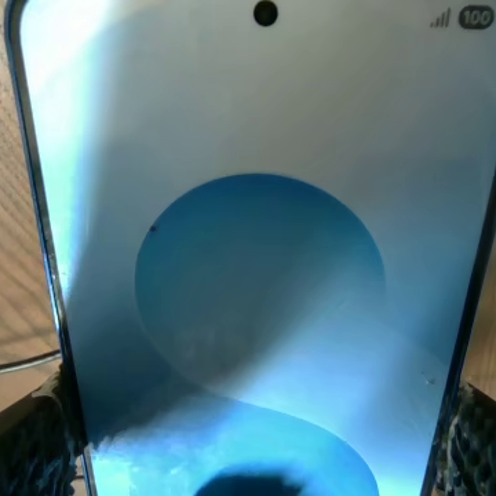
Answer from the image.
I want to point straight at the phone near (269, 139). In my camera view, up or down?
Up.
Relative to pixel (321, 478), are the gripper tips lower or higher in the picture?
Higher.
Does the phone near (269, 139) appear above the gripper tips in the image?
Yes.
